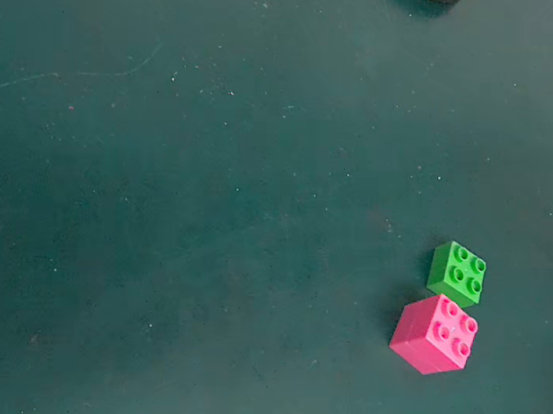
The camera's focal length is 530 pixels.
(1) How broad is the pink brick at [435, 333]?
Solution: 4.5cm
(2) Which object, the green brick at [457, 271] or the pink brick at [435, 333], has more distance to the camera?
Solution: the green brick
